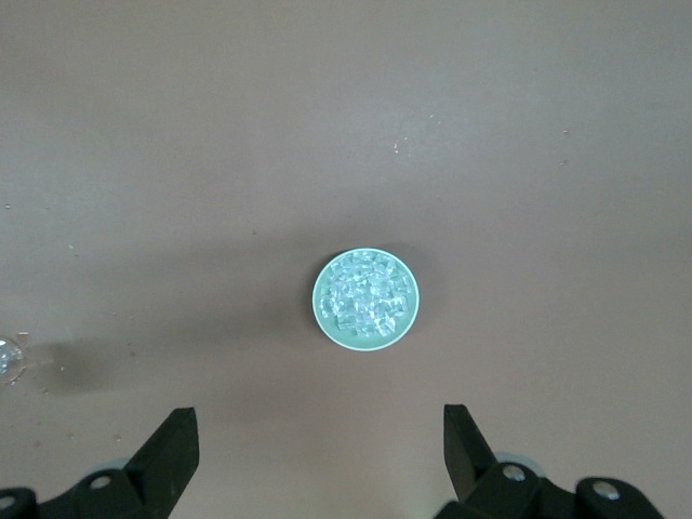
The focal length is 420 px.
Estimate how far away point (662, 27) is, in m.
0.518
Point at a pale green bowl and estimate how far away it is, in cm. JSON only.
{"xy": [344, 337], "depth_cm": 54.8}
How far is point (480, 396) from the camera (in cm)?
61.2
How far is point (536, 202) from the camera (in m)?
0.559
